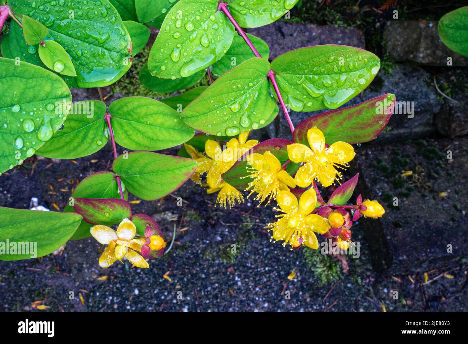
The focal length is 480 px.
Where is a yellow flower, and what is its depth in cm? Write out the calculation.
Position in the image: (319, 159)
Opposite edges: (291, 161), (354, 154)
Apparent size = sqrt((354 - 291)**2 + (161 - 154)**2) = 63 px
Actual size ~ 2.7 cm
Depth = focal length * actual size / apparent size = 480 * 2.7 / 63 = 20.6 cm
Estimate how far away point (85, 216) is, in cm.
20.6
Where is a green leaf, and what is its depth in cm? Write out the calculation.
Position in the image: (324, 76)
Opposite edges: (278, 83), (379, 66)
Apparent size = sqrt((379 - 278)**2 + (83 - 66)**2) = 102 px
Actual size ~ 4.5 cm
Depth = focal length * actual size / apparent size = 480 * 4.5 / 102 = 21.2 cm
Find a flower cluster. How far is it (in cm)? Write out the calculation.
Position in the image: (284, 187)
Opposite edges: (186, 149), (380, 216)
Apparent size = sqrt((380 - 186)**2 + (216 - 149)**2) = 205 px
Actual size ~ 9.1 cm
Depth = focal length * actual size / apparent size = 480 * 9.1 / 205 = 21.3 cm
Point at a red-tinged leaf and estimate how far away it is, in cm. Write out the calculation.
Position in the image: (350, 121)
Opposite edges: (292, 136), (392, 110)
Apparent size = sqrt((392 - 292)**2 + (136 - 110)**2) = 103 px
Actual size ~ 4.4 cm
Depth = focal length * actual size / apparent size = 480 * 4.4 / 103 = 20.5 cm
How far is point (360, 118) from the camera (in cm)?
19.9
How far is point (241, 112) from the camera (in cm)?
21.0
